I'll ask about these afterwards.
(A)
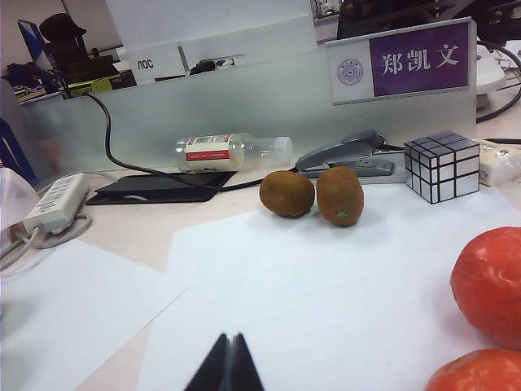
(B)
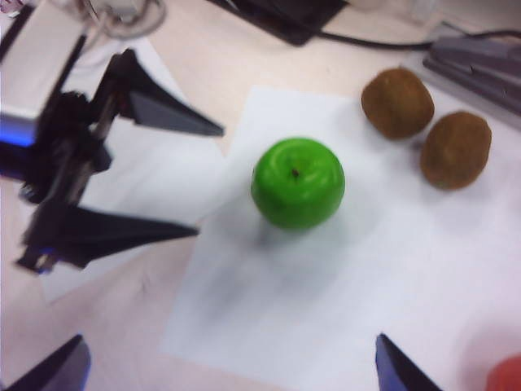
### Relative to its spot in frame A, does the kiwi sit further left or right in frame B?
Right.

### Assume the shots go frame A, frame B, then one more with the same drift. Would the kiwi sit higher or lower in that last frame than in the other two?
Higher.

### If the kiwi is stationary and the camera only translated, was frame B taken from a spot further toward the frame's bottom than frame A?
Yes.

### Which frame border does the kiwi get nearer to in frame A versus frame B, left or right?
Left.

